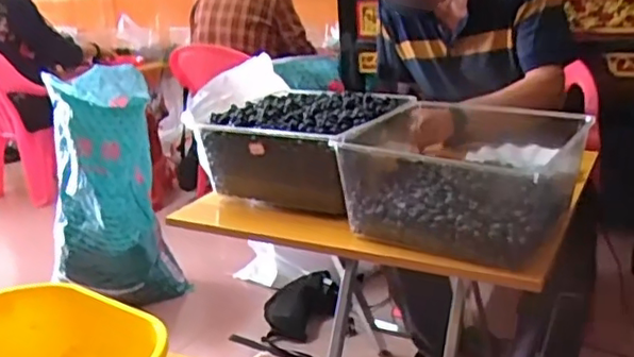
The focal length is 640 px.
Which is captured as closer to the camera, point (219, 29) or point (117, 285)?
point (117, 285)

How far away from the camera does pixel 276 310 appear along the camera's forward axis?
158.9cm

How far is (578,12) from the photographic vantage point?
1732 millimetres

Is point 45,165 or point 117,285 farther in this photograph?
point 45,165

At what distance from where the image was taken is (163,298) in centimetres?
186.1

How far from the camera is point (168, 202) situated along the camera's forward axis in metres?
2.618

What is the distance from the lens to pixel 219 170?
1089mm

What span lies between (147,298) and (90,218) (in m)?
0.302

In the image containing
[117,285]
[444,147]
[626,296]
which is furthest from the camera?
[117,285]

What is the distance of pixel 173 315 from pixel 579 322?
1.077 m

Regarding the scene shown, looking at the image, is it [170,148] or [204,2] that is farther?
[170,148]

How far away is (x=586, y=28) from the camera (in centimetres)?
174.7

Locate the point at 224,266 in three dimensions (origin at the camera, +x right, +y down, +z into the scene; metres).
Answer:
(-0.286, 0.273, 1.998)

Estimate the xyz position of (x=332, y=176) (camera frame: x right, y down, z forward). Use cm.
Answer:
(2.4, -0.2, 100.7)

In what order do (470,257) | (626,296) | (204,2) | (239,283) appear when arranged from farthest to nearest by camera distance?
(204,2), (239,283), (626,296), (470,257)

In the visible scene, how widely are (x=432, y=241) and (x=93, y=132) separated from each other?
3.202 ft

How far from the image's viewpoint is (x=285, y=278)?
1859 millimetres

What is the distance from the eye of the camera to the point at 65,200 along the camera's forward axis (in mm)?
1728

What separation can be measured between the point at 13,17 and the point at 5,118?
40.4cm

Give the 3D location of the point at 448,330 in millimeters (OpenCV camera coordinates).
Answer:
(295, 343, 1443)

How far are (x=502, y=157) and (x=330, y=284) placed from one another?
62.8 centimetres

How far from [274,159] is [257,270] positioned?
0.933m

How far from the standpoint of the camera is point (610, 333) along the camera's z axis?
59.07 inches
